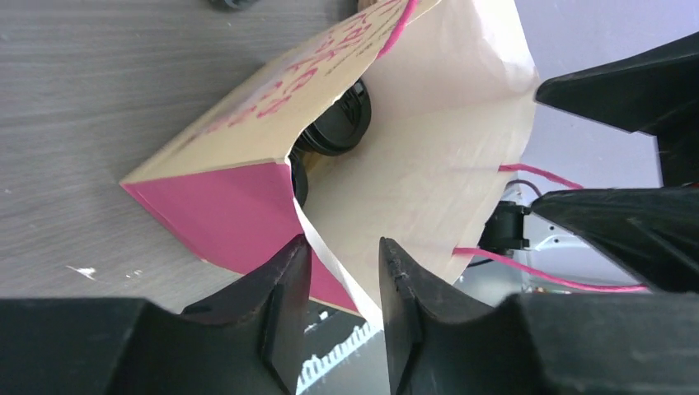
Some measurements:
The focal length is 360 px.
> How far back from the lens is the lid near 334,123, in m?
0.327 m.
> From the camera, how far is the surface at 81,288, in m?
0.297 m.
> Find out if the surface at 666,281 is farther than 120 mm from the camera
Yes.
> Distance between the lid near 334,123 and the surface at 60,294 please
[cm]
27.0 cm.
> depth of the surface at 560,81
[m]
0.186 m.
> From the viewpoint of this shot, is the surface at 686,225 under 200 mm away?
Yes.
